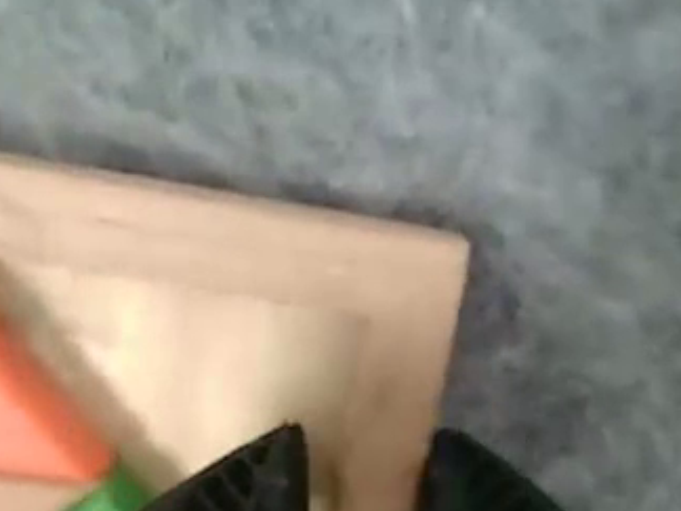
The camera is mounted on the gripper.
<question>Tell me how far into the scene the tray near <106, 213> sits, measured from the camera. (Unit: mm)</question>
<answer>113 mm</answer>
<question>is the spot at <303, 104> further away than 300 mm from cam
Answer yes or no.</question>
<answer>no</answer>
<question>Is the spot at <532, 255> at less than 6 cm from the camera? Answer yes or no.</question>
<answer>no</answer>
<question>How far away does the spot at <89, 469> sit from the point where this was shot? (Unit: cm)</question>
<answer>12.4 cm</answer>
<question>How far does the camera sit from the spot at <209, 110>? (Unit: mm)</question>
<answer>139 mm</answer>
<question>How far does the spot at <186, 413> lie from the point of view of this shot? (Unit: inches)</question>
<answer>5.1 in</answer>
